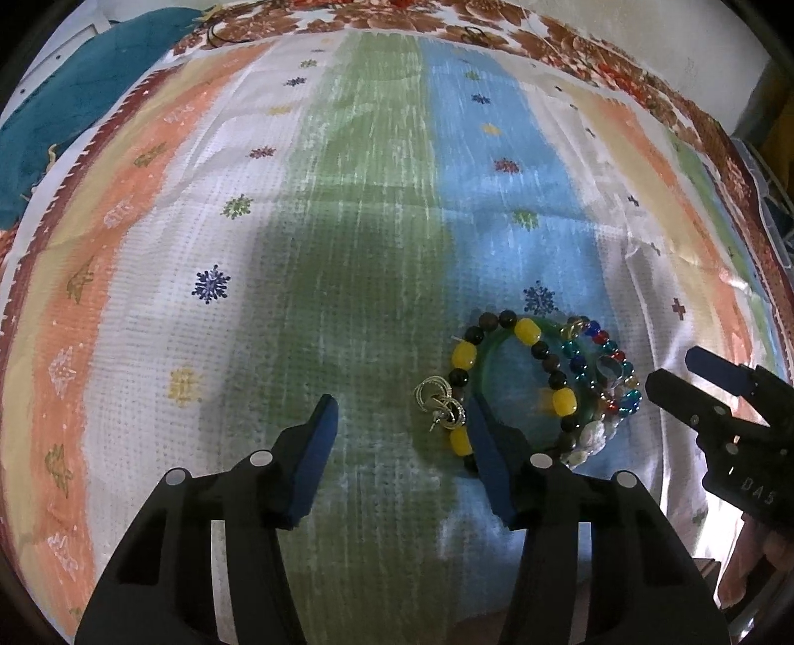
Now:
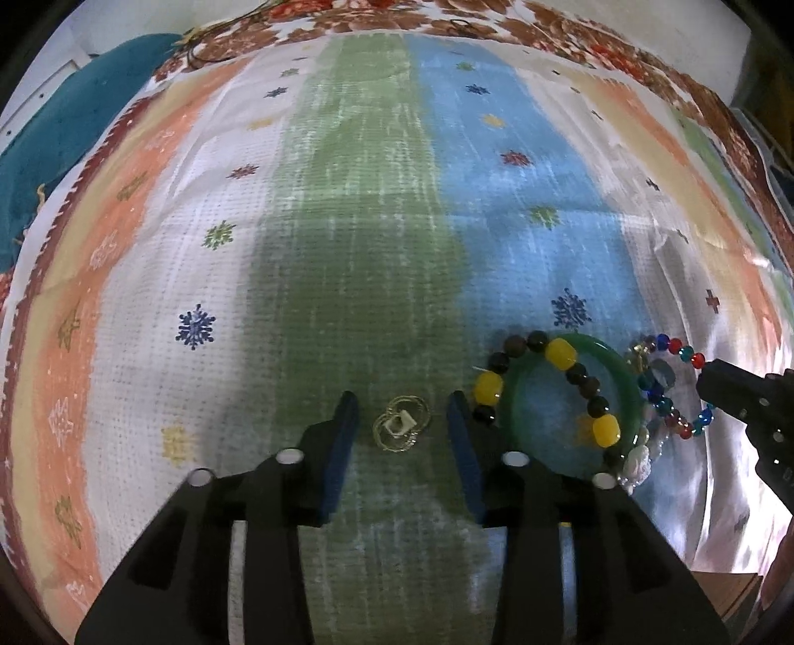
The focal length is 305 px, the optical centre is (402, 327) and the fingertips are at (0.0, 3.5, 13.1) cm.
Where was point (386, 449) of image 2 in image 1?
[372, 399]
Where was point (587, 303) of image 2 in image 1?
[555, 296]
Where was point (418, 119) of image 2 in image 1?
[423, 122]
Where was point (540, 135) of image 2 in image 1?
[532, 147]
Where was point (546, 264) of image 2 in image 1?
[522, 259]
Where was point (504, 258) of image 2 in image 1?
[486, 249]
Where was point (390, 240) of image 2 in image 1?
[390, 225]
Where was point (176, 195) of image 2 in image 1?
[196, 167]
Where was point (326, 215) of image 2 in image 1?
[336, 198]
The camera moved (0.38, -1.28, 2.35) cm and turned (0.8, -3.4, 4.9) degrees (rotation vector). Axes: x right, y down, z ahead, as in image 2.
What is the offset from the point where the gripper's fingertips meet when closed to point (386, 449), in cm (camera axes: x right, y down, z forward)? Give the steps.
Match in image 1: (372, 399)
Lens distortion: too large to triangulate
Estimated depth ≈ 11.2 cm
Right of the camera ≈ -0.6 cm
Down from the camera ≈ 4.7 cm
Offset = (right, down, depth) − fingertips = (-0.6, 4.7, 11.2) − (0.0, 3.5, 13.1) = (-0.6, 1.2, -1.9) cm
If I closed now, would that point be between the fingertips? yes
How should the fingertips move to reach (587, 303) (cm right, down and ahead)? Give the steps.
Match in image 1: (555, 296)
Lens distortion: too large to triangulate
Estimated depth ≈ 13.8 cm
Right of the camera ≈ 9.6 cm
Down from the camera ≈ -1.2 cm
Offset = (right, down, depth) − fingertips = (9.6, -1.2, 13.8) − (0.0, 3.5, 13.1) = (9.6, -4.7, 0.7) cm
If I closed now, would that point be between the fingertips? no
